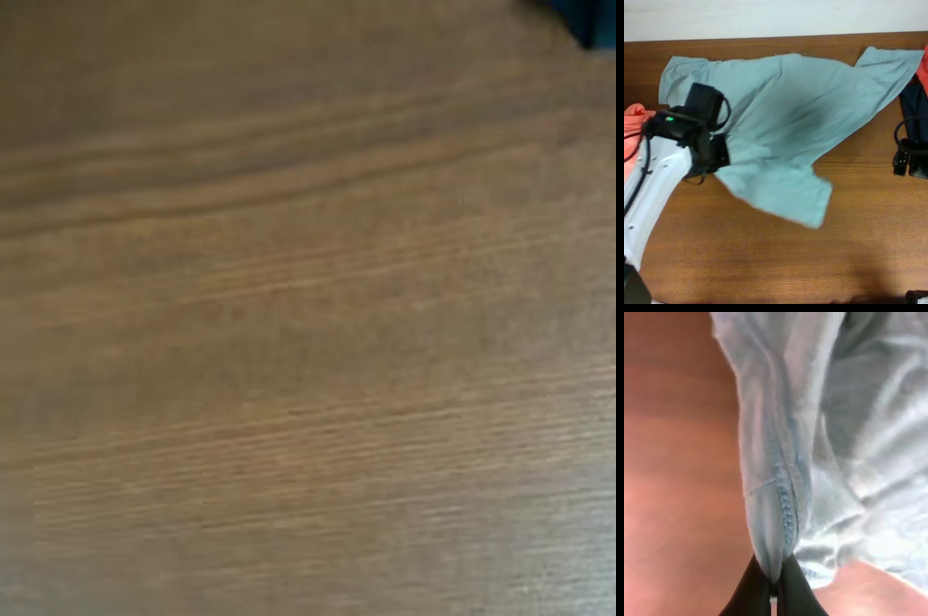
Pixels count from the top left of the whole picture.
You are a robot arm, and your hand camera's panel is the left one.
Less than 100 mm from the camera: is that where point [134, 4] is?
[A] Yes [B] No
[B]
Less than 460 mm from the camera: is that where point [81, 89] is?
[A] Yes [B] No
[A]
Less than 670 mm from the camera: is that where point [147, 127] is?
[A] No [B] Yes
[B]
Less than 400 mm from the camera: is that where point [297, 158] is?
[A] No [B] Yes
[B]
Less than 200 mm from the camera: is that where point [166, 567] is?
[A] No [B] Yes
[A]
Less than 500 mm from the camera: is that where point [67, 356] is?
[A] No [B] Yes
[B]
